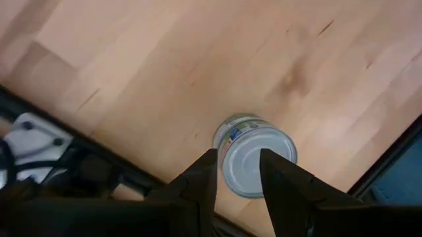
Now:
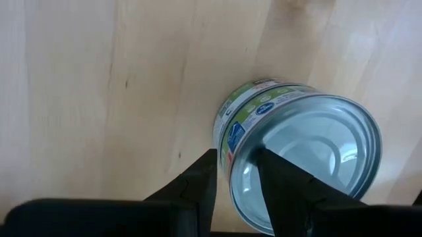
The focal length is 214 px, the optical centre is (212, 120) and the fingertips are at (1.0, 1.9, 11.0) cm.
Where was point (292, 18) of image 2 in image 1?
[284, 93]
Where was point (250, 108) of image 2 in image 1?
[246, 124]
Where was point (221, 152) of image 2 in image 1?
[223, 141]
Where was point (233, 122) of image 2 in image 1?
[234, 128]
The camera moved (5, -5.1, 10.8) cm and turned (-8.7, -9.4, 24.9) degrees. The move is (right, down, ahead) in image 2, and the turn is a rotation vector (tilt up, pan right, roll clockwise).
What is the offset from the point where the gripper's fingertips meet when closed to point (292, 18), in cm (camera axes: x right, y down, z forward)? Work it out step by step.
In image 1: (284, 93)
Lens distortion: small
Without the rotation = (284, 93) rotated by (8.7, 9.4, -24.9) degrees = (301, 17)
Parallax in x = 301 - 292 = 9 px, too small to triangulate
Estimated depth ≈ 14.1 cm
Right of the camera = (x - centre x) × depth / focal length = (292 - 212) × 14.1 / 214 = 5.3 cm
Down from the camera = (y - centre y) × depth / focal length = (18 - 120) × 14.1 / 214 = -6.7 cm
Offset = (right, down, depth) - fingertips = (5.3, -6.7, 14.1) - (1.0, 1.9, 11.0) = (4.3, -8.6, 3.1) cm
Would the fingertips close on that exact spot? no
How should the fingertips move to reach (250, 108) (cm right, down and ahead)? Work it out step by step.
In image 1: (246, 124)
Lens distortion: small
Without the rotation = (246, 124) rotated by (8.7, 9.4, -24.9) degrees = (274, 68)
Parallax in y = 68 - 108 = -40 px
Pixels from centre = 68 - 120 = -52 px
Depth = (focal length × move down - pixels from centre × move ahead) / parallax = (214 × (-5.1) - (-52) × 10.8) / (-40) = (-1091.4 - (-561.6)) / (-40) = -529.8 / (-40) = 13.2 cm
Right of the camera = (x - centre x) × depth / focal length = (250 - 212) × 13.2 / 214 = 2.3 cm
Down from the camera = (y - centre y) × depth / focal length = (108 - 120) × 13.2 / 214 = -0.7 cm
Offset = (right, down, depth) - fingertips = (2.3, -0.7, 13.2) - (1.0, 1.9, 11.0) = (1.3, -2.6, 2.2) cm
Would the fingertips close on that exact spot? no
